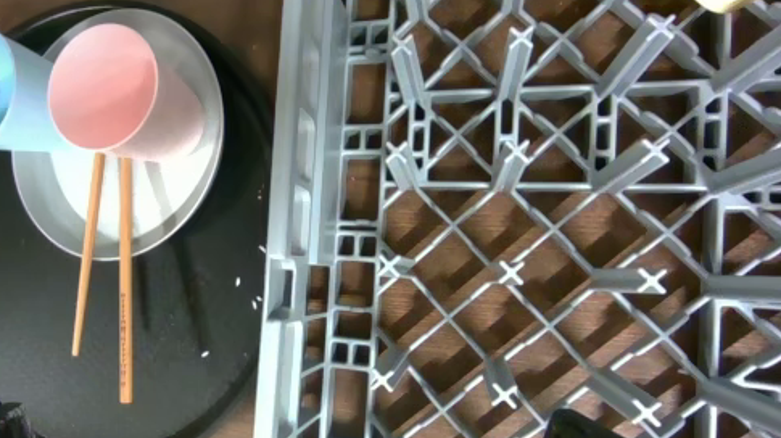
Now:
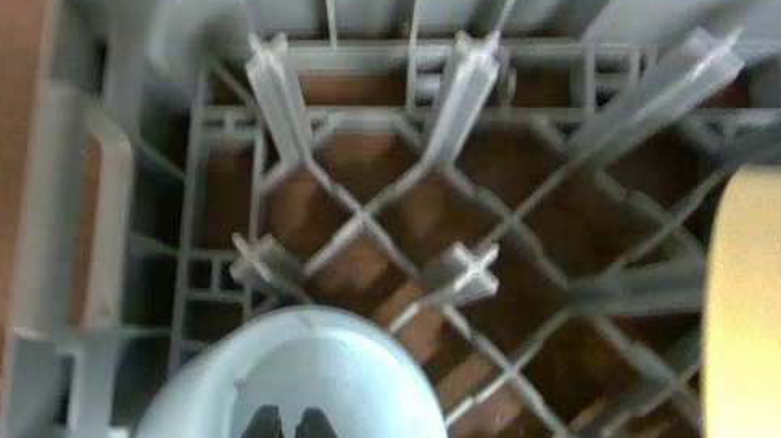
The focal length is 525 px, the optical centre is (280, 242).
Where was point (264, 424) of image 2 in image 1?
on the gripper
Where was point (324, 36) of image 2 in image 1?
out of view
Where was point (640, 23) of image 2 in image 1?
out of view
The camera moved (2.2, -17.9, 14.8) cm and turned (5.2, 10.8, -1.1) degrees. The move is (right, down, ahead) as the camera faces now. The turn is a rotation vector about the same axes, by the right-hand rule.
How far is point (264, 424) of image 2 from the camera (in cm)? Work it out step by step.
Match in image 1: it moves with the camera, so can't triangulate
Depth ≈ 8.4 cm
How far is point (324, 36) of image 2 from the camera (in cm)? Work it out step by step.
Match in image 1: out of view, so can't triangulate
Depth ≈ 22.1 cm
